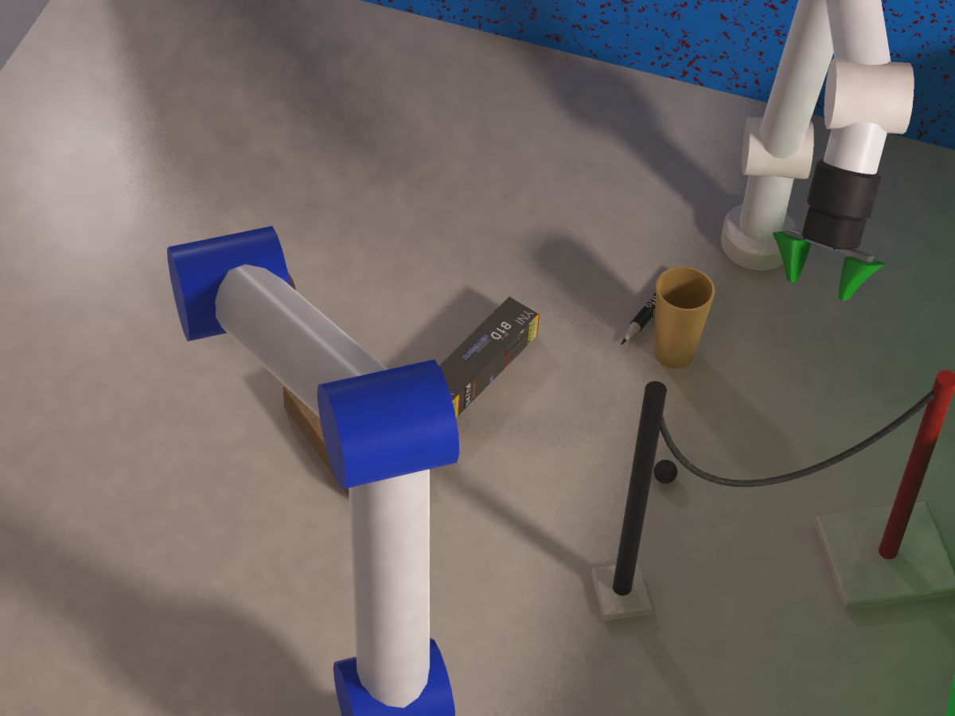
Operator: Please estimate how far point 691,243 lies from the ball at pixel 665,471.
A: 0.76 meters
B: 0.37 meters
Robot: B
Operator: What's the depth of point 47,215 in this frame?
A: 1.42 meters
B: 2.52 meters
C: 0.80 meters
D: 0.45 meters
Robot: B
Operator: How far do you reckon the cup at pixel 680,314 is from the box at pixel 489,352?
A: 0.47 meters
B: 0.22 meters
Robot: B
